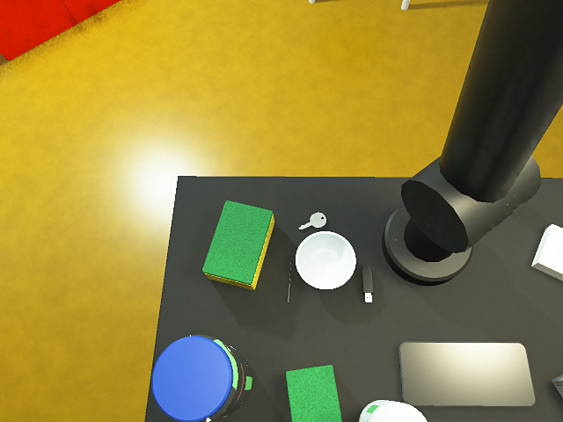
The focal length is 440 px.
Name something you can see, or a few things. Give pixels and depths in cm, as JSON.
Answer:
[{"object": "phone", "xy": [465, 374], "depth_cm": 54.5}, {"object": "key", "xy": [315, 221], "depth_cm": 63.7}, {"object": "plug", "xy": [367, 283], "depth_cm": 59.2}, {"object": "jar", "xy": [201, 380], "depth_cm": 43.1}]

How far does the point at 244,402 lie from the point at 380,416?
0.18 meters

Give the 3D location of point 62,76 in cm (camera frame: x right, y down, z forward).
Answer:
(-88.1, -53.9, 177.5)

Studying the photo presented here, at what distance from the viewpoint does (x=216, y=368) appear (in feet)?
1.43

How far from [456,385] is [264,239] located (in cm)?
30.0

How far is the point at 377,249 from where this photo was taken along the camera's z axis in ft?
2.04

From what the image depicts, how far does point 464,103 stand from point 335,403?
0.37 metres

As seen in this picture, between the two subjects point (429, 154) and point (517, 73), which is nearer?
point (517, 73)

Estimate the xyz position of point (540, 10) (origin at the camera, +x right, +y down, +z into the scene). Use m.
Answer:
(0.136, -0.105, 0.231)

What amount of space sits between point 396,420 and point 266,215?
11.65 inches

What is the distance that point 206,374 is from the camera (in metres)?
0.43

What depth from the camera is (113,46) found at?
71.64 inches

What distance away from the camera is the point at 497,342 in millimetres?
558

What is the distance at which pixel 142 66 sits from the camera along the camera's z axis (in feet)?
5.81

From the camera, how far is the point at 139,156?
1615 mm

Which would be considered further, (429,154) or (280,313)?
(429,154)

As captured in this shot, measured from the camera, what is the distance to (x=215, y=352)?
440 millimetres

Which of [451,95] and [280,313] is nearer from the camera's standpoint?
[280,313]
